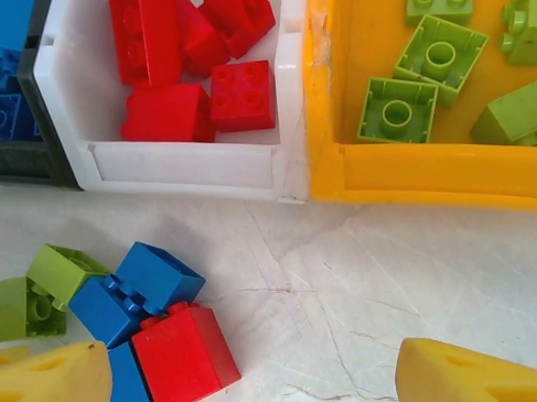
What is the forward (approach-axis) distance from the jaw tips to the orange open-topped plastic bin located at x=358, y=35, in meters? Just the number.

0.186

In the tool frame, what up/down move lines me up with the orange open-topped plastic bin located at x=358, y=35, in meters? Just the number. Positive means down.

-0.049

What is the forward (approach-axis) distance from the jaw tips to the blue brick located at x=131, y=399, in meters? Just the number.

0.066

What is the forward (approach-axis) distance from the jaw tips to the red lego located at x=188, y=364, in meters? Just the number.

0.071

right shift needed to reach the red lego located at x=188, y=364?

no

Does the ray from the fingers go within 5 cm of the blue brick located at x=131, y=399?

no

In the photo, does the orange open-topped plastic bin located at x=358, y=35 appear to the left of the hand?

no

